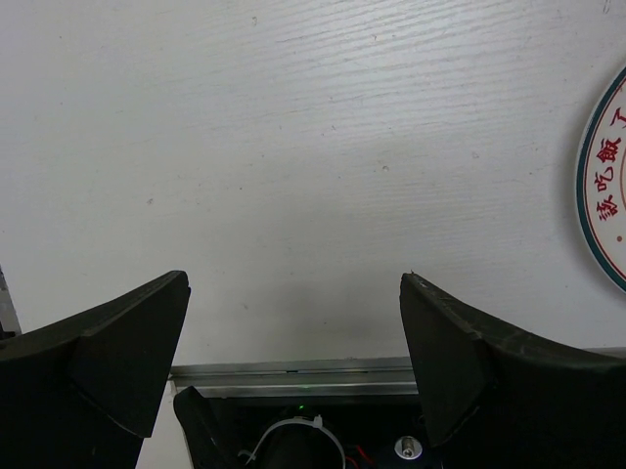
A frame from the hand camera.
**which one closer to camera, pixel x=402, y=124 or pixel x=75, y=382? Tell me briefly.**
Pixel x=75, y=382 is the nearer one.

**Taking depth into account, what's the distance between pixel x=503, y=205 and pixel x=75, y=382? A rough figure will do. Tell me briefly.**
Around 24 centimetres, point to point.

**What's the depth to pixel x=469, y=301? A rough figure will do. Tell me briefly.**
Roughly 25 centimetres.

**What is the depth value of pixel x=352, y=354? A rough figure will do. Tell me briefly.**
Roughly 28 centimetres from the viewpoint.

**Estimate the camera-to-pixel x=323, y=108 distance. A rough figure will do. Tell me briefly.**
Looks like 24 centimetres.

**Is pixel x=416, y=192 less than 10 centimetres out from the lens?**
no

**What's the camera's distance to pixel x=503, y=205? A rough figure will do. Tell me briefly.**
Roughly 24 centimetres.

